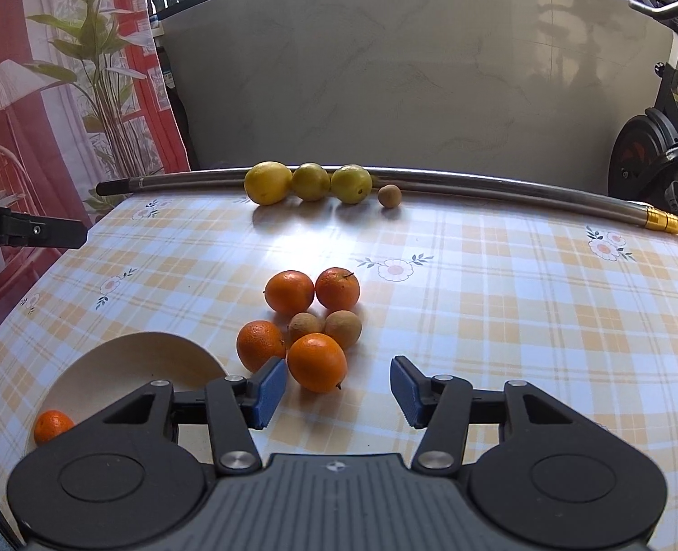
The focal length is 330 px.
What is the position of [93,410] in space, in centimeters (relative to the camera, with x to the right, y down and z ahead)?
(-19.9, 10.9, 20.4)

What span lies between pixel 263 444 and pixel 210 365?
6.3 cm

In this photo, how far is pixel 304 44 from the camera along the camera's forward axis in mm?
1143

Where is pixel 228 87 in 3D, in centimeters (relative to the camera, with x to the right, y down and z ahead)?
(-51.9, -88.5, 135.3)

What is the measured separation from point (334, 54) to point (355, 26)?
150 millimetres

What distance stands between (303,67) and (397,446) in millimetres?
1431

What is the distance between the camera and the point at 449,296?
0.265m

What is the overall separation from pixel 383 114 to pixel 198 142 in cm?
98.9

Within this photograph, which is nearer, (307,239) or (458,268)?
(458,268)

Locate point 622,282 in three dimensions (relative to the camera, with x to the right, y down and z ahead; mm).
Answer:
(278, 6, 244)

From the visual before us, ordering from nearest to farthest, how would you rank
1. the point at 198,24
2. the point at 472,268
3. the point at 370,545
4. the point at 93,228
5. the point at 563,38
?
the point at 370,545, the point at 472,268, the point at 93,228, the point at 563,38, the point at 198,24

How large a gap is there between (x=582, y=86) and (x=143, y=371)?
1519 millimetres

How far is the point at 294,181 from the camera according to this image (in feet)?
1.296

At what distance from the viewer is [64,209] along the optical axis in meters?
0.649

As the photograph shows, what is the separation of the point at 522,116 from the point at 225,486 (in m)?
1.432

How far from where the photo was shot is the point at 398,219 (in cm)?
35.9

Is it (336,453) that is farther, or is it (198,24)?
(198,24)

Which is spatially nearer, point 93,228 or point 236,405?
point 236,405

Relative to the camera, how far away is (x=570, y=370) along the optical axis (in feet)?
0.634

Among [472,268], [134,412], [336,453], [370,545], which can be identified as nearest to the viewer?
[370,545]

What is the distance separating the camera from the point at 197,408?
0.083 meters

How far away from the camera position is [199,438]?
18.1 cm

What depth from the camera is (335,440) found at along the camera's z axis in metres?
0.188
